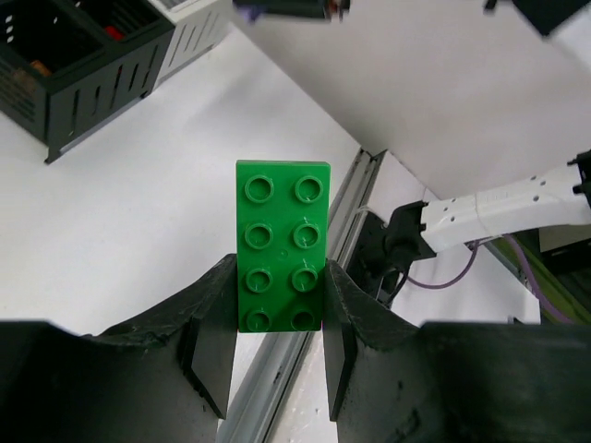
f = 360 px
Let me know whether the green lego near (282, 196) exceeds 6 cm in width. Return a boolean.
False
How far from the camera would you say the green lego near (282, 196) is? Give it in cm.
12.7 cm.
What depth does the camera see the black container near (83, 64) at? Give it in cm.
About 35.2 cm from the camera.
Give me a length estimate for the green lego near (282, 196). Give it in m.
About 0.063 m, I think.
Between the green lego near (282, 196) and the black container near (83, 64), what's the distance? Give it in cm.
I get 33.8 cm.
